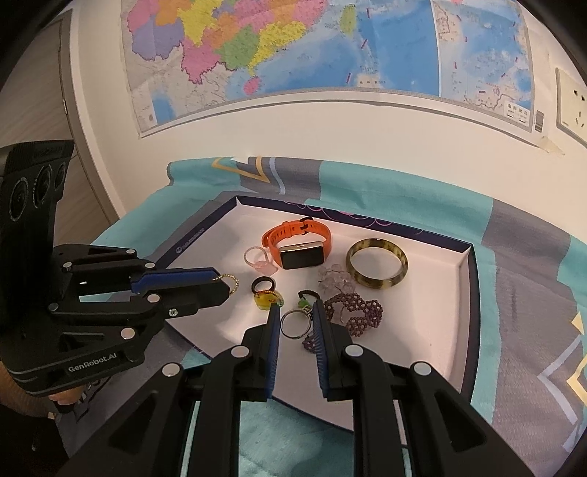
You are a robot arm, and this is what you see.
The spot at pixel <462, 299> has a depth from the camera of 159mm.
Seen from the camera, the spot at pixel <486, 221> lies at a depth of 214mm.
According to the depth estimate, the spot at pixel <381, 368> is 67mm from the camera.
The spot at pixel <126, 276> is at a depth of 117mm.
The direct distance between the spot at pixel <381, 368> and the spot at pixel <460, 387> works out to 100mm.
